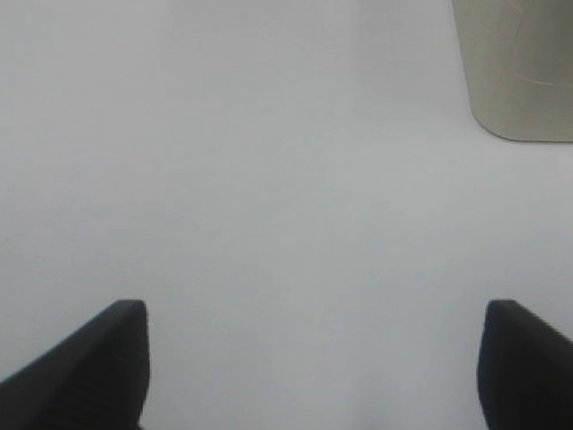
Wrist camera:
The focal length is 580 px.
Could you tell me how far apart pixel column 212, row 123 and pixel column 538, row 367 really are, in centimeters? Approximately 35.5cm.
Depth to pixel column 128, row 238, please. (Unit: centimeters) Approximately 37.7cm.
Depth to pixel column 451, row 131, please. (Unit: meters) Approximately 0.420m.
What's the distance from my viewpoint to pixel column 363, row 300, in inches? Approximately 14.0in.
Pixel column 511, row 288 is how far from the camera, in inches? Approximately 14.1in.
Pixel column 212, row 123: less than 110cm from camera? Yes.
